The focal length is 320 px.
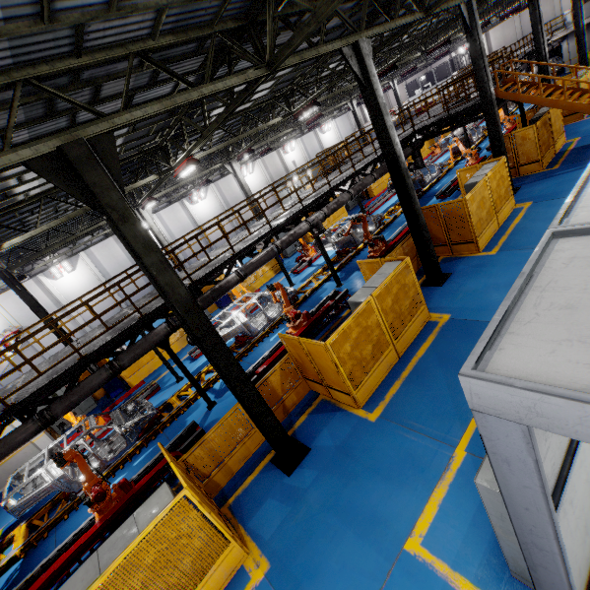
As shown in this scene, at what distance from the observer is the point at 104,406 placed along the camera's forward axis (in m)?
16.3

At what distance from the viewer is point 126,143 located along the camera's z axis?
1062 cm

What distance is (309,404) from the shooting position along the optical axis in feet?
30.6

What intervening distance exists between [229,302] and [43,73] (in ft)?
54.5

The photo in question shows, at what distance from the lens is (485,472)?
12.1 ft

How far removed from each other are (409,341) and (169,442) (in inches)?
328

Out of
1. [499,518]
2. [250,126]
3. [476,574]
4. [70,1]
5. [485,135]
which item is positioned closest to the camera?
[499,518]

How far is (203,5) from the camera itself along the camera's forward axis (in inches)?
227

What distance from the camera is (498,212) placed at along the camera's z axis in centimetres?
1310

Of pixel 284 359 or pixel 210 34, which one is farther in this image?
pixel 284 359

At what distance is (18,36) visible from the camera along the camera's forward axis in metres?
4.18

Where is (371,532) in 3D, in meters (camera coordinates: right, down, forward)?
(1.39, 4.31, 5.70)

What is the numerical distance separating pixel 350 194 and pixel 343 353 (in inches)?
372

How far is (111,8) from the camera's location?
4.53 meters

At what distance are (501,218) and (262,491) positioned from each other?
44.3 feet

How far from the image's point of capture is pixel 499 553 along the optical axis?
4714mm

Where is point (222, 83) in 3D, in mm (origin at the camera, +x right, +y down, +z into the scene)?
(-1538, -4445, 6645)

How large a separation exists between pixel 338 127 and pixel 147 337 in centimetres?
5063

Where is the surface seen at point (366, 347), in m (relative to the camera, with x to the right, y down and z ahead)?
(1.90, 1.39, 8.41)

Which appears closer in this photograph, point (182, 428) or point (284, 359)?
point (284, 359)

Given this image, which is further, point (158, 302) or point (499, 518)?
point (158, 302)

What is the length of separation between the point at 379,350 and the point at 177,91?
362 inches

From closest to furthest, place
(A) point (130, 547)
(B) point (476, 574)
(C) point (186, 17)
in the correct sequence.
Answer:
(B) point (476, 574)
(A) point (130, 547)
(C) point (186, 17)
